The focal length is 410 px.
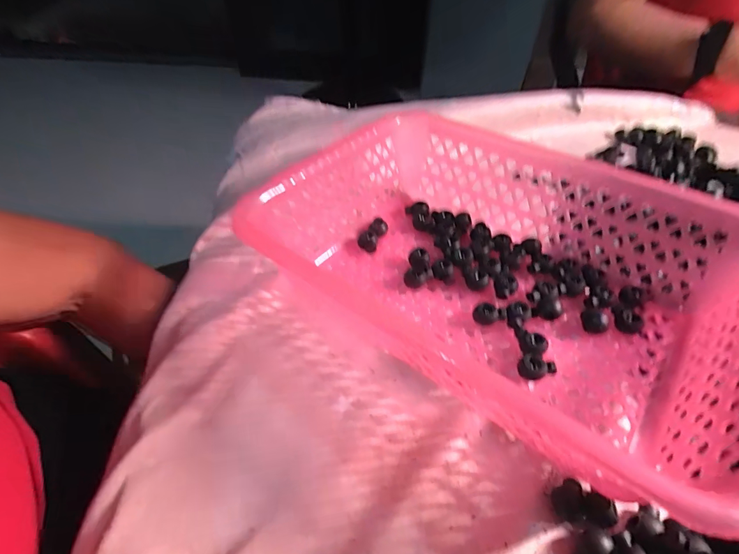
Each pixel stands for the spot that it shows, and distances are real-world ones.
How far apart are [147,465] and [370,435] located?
0.421 ft

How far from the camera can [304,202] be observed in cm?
31.6

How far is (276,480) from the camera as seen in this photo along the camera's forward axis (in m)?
0.229

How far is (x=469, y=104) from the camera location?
1.510ft

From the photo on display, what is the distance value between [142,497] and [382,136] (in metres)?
0.314

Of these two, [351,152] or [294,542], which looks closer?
[294,542]

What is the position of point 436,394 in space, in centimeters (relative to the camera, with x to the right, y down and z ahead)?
(4.4, 7.8, 26.9)

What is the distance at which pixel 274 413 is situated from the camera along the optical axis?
0.842ft

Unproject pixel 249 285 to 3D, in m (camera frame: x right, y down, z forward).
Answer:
(-0.094, 0.007, 0.319)

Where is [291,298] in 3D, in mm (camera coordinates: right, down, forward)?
(-61, 17, 315)

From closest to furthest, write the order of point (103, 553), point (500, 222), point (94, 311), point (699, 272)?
point (103, 553) → point (699, 272) → point (94, 311) → point (500, 222)

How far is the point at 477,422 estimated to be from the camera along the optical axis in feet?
0.808

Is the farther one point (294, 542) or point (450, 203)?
point (450, 203)

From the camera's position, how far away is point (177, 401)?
258mm

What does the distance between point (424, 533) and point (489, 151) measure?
0.284 m

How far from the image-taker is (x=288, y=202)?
0.306 metres

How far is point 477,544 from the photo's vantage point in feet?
0.698

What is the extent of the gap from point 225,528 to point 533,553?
0.528 ft

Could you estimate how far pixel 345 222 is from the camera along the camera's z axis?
0.352m

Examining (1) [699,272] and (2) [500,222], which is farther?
(2) [500,222]

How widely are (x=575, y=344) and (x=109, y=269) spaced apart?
1.132 ft

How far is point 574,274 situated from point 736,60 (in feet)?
1.401

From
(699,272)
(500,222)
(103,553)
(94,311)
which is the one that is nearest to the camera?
(103,553)
